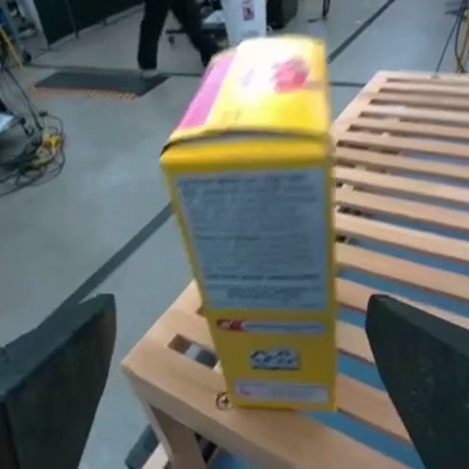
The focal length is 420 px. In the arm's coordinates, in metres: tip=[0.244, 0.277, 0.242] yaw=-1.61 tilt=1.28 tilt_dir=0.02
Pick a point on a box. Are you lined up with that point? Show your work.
Box: at (259, 222)
Where the gripper would land, going straight down: (275, 463)
Error right in the picture ≈ 0.008 m (as if seen from straight overhead; perspective puts the point's pixel left of the landing spot)
Error up in the picture ≈ 0.017 m
Picture right, in the arm's axes = (cos(yaw), sin(yaw)) = (cos(-1.61), sin(-1.61)) = (-0.039, -0.999)
Picture up, in the arm's axes = (-sin(yaw), cos(yaw)) = (0.999, -0.039)
Move = error right · picture right + error up · picture up = 0.008 · (-0.039, -0.999) + 0.017 · (0.999, -0.039) = (0.017, -0.009) m
Goal = tip + move = (0.244, 0.277) + (0.017, -0.009) = (0.261, 0.268) m
Length of the move = √(0.017² + (-0.009)²) = 0.019 m
Lined up (within 0.02 m)? 0.019 < 0.02, so yes
